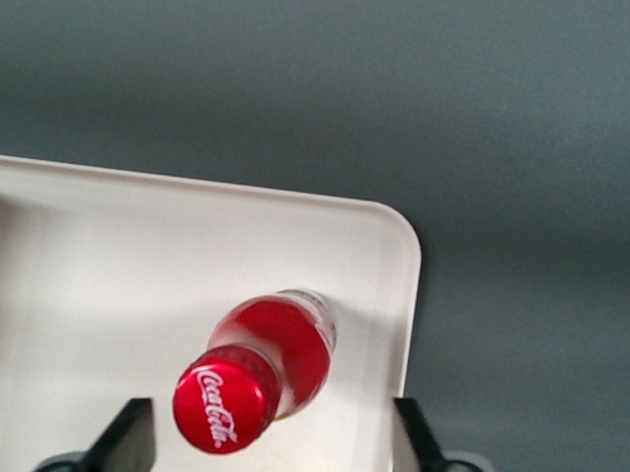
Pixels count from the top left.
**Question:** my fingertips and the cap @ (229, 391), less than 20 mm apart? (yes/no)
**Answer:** no

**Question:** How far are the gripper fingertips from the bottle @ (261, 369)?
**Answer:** 0.034 m

